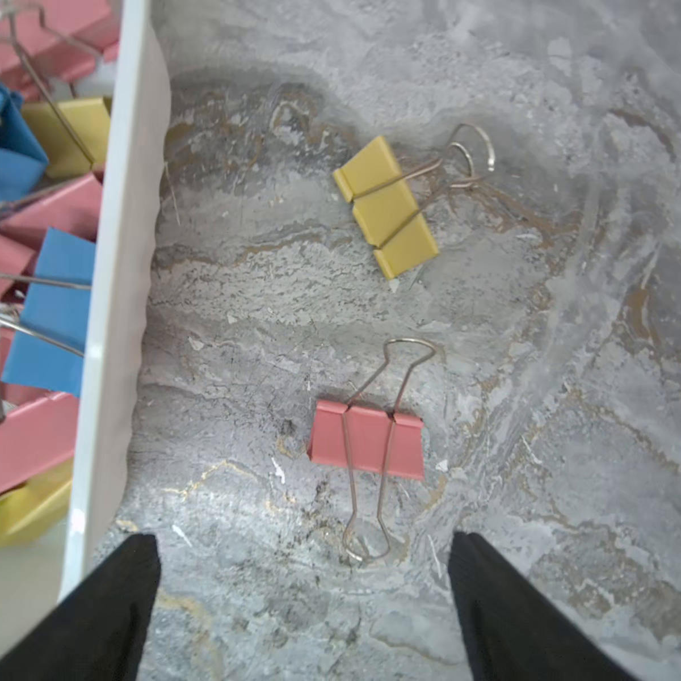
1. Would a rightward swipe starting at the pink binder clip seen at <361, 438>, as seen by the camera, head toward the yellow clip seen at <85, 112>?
No
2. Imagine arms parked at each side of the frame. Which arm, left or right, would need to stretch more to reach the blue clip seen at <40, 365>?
Right
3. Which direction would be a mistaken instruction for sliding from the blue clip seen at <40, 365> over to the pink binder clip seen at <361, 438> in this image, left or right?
Left
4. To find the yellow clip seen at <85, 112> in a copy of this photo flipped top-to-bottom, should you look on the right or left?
Left
